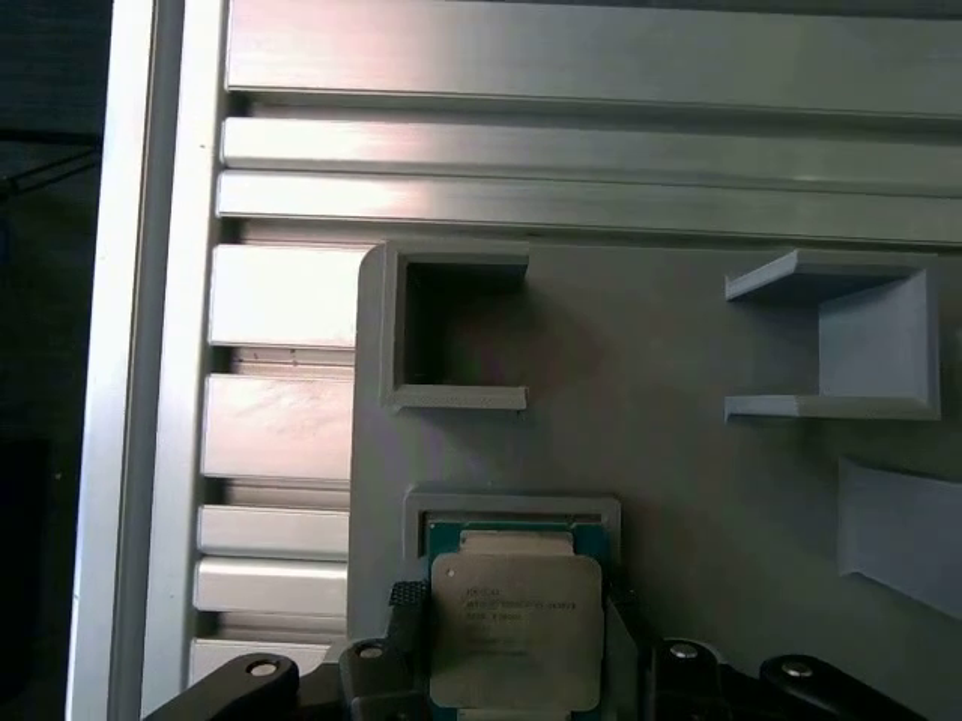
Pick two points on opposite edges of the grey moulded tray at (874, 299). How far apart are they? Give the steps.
Actual span: about 3.8 cm
Edges: (832, 417), (834, 252)
Apparent span = sqrt((834 - 832)^2 + (417 - 252)^2) = 165 px
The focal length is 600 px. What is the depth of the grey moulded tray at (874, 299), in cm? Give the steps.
Depth = focal length * actual span / apparent span = 600 * 3.8 / 165 = 13.8 cm
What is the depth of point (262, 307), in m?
0.18
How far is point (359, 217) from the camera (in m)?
0.18
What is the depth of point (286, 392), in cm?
18.1
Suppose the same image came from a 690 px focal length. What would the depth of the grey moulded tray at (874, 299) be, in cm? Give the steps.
Depth = focal length * actual span / apparent span = 690 * 3.8 / 165 = 15.9 cm
